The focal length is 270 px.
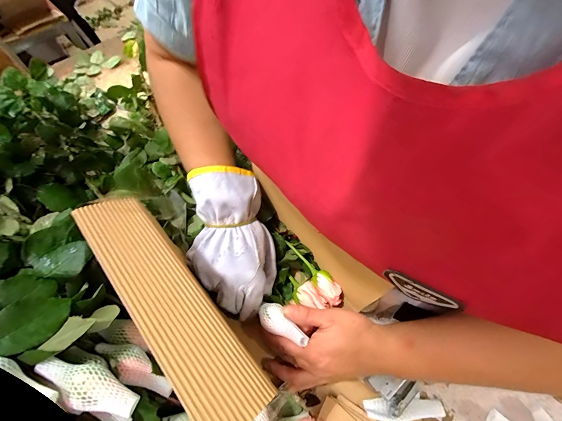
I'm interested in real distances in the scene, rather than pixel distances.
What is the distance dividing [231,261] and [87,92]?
61.8 centimetres

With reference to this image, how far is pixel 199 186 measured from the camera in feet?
1.044

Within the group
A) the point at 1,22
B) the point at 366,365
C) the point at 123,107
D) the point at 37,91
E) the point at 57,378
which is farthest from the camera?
the point at 1,22

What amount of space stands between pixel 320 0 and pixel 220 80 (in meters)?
0.089

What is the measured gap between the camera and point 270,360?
0.337m

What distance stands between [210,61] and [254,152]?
70 mm

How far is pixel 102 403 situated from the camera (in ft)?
0.679

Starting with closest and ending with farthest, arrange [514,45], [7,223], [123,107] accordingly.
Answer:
[514,45]
[7,223]
[123,107]

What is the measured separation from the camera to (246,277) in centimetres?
31.0

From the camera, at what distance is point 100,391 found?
0.689 ft

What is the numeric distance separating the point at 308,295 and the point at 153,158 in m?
0.373

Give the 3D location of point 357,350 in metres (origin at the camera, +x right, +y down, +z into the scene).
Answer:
(0.077, 0.142, 0.274)

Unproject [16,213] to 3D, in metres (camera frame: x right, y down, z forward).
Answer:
(-0.329, 0.003, 0.339)

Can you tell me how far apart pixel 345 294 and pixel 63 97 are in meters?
0.633

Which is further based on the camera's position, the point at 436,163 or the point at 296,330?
the point at 296,330

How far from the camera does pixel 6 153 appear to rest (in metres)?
0.413

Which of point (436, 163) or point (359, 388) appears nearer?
point (436, 163)

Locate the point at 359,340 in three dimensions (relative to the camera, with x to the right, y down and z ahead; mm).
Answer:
(81, 133, 276)

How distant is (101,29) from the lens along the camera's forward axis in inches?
80.39

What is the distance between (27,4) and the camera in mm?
835

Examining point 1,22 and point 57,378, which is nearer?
point 57,378

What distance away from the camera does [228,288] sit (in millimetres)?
310
